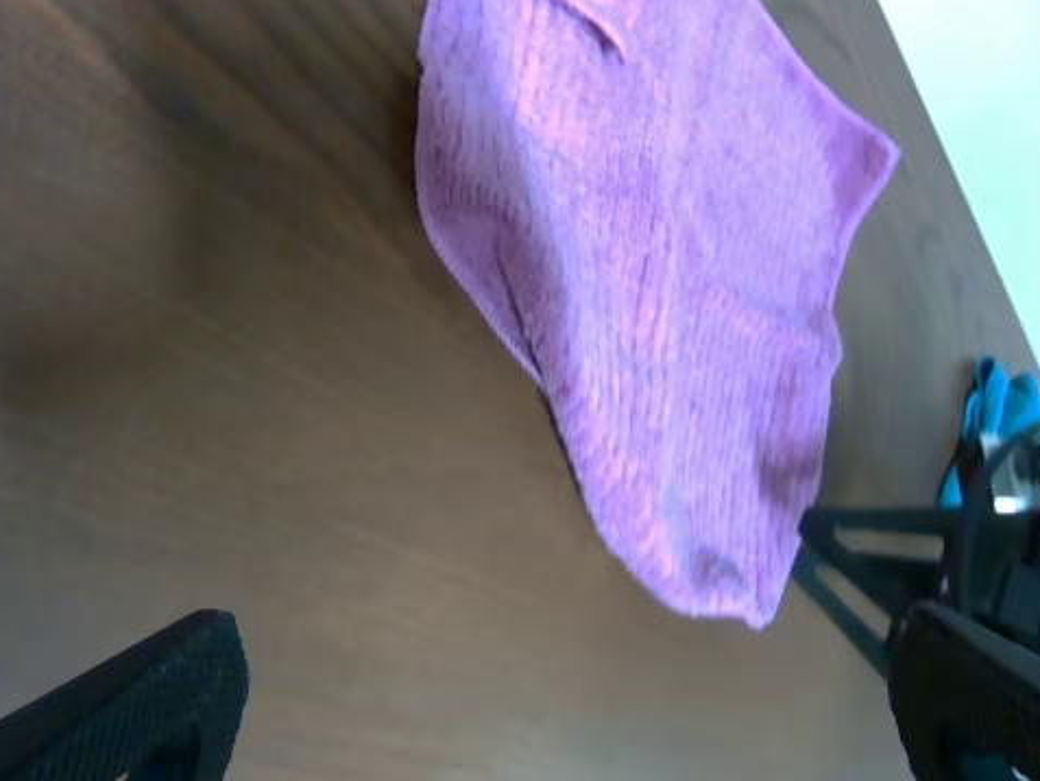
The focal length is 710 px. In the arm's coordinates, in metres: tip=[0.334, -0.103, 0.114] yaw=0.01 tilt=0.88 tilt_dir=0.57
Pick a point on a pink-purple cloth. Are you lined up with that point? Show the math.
Pink-purple cloth: at (652, 173)
Going straight down, the gripper lands at: (205, 505)
Gap right in the image ≈ 0.159 m
Gap up in the image ≈ 0.111 m
Image right, in the arm's axes = (cos(yaw), sin(yaw)) = (cos(0.01), sin(0.01)) = (1.000, 0.010)
Image up, in the arm's axes = (-sin(yaw), cos(yaw)) = (-0.010, 1.000)
Move = gap right × image right + gap up × image up = 0.159 × (1.000, 0.010) + 0.111 × (-0.010, 1.000) = (0.158, 0.113) m
Target = tip + move = (0.334, -0.103) + (0.158, 0.113) = (0.492, 0.010) m
Distance to move = √(0.158² + 0.113²) = 0.194 m
Lined up (within 0.02 m)? 0.194 ≥ 0.02, so no
